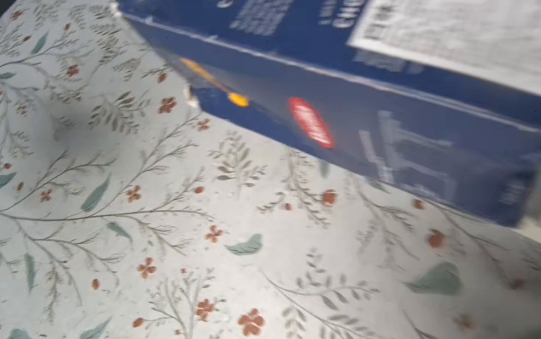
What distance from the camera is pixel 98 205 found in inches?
12.97

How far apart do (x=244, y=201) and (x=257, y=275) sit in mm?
54

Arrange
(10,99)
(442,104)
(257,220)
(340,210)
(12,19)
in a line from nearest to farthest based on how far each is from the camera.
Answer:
(442,104)
(340,210)
(257,220)
(10,99)
(12,19)

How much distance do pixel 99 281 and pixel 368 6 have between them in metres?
0.265

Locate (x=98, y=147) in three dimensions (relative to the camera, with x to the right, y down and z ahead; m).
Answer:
(-0.145, -0.016, 0.359)

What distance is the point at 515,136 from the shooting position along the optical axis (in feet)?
0.318

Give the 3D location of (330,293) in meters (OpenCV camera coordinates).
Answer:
(0.039, 0.074, 0.227)

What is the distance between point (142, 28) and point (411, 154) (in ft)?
0.435

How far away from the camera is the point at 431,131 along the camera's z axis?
0.389 feet

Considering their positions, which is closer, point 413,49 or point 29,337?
point 413,49

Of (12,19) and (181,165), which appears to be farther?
(12,19)

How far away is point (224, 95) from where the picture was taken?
0.690 ft

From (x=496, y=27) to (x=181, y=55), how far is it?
133mm

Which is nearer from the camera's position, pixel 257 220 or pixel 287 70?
pixel 287 70

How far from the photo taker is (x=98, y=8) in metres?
0.450

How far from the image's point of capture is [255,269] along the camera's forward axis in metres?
0.253

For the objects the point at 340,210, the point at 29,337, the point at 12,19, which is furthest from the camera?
the point at 12,19

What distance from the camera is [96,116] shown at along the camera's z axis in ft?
1.236

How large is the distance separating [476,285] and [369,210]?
0.264ft

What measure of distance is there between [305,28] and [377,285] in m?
0.150

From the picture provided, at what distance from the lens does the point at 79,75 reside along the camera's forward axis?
1.346 ft

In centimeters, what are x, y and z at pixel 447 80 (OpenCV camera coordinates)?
(5.3, -2.5, 10.5)

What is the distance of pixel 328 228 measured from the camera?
0.247 metres
